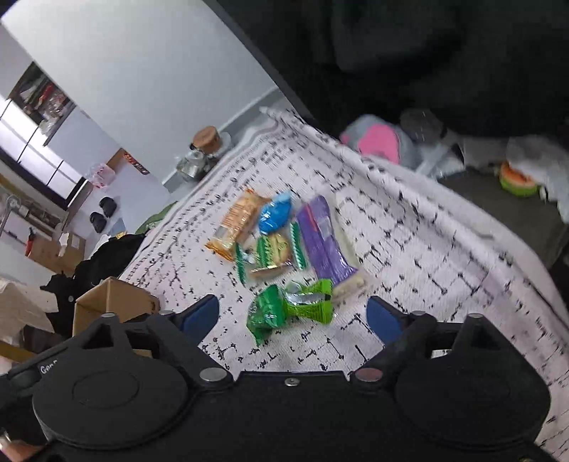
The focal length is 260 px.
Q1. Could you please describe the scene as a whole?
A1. A group of colourful packets, including green, purple, blue and orange ones, lies on a white cloth with a small dark pattern. The dark jaws of a gripper extend into the lower part of the view. A cardboard box stands on the left, and a large black object occupies the upper right.

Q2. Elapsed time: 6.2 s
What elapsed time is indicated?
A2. The elapsed time is 6.2 s.

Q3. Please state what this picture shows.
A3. The picture shows a black gripper positioned above a patterned white cloth on which several colourful snack-like packets are lying.

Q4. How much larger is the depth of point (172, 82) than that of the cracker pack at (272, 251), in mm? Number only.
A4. 722

